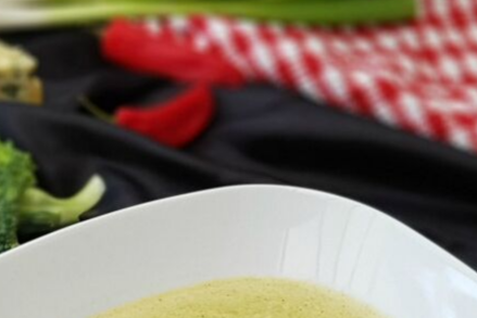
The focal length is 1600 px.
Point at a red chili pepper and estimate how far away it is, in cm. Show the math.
Pixel: (165, 55)
Opposite edges: (101, 37), (243, 78)
Size in the image = √((243 − 101)² + (78 − 37)²) = 148 px
True size ≈ 7.3 cm
Depth = focal length × true size / size in the image = 1600 × 7.3 / 148 = 78.9 cm
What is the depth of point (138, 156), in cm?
69.6
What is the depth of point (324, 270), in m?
0.602
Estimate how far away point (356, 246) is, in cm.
60.2
